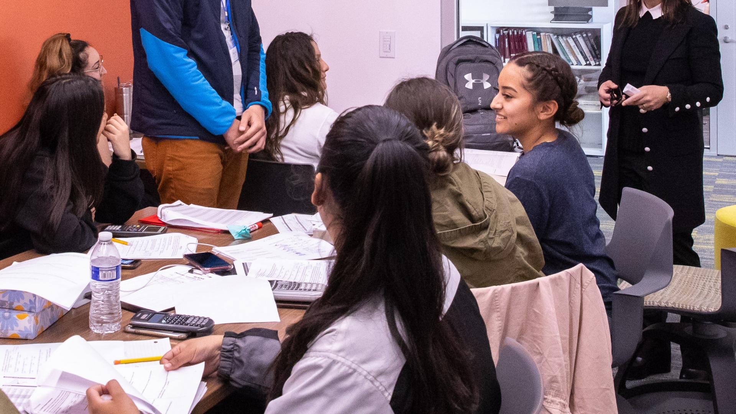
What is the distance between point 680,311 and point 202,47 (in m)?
1.88

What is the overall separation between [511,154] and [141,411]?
228 centimetres

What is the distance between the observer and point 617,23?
2943 millimetres

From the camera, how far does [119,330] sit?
1360mm

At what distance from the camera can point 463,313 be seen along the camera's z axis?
1.05 m

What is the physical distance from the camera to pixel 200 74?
240 cm

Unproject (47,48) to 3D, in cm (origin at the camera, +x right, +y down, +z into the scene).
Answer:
(-158, -78, 329)

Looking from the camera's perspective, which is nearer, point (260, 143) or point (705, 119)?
point (260, 143)

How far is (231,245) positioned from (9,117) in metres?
2.03

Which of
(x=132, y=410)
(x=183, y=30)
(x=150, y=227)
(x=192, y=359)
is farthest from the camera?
(x=183, y=30)

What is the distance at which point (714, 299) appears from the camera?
7.07 feet

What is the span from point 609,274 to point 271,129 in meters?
1.45

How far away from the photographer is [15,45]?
128 inches

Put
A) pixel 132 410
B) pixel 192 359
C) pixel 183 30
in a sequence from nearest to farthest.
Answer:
pixel 132 410
pixel 192 359
pixel 183 30

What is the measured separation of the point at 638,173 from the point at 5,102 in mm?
2980

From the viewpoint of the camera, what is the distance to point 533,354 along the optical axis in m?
1.42

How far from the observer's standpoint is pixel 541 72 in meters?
2.00

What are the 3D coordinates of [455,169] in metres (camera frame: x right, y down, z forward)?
(0.21, -0.09, 1.61)

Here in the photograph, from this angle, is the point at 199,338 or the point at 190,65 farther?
the point at 190,65

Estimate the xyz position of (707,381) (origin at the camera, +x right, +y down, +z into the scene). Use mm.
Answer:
(1198, 618, 2363)

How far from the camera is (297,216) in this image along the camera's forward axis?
2.23 metres

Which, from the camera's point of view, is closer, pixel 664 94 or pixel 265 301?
pixel 265 301

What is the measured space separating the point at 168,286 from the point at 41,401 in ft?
1.77
